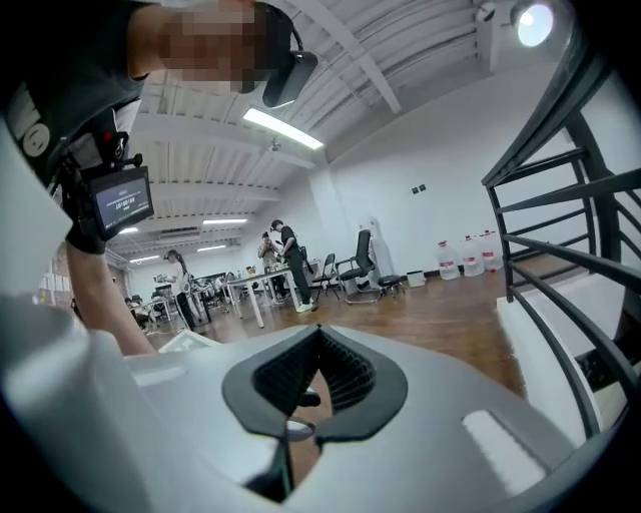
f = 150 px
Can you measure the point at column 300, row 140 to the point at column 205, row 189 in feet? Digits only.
6.4
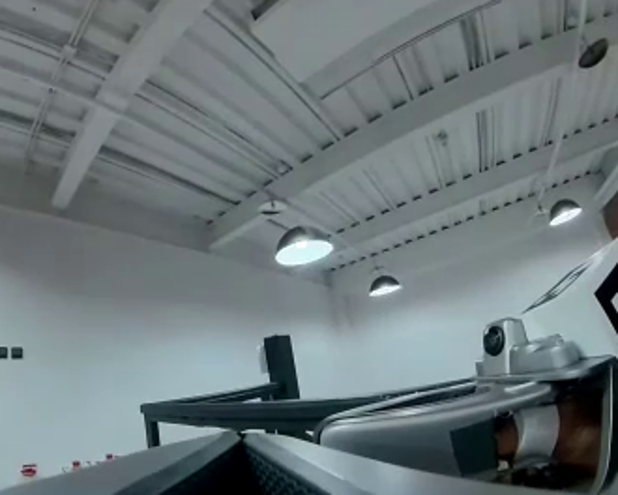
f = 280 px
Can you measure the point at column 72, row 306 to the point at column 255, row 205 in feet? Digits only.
6.3
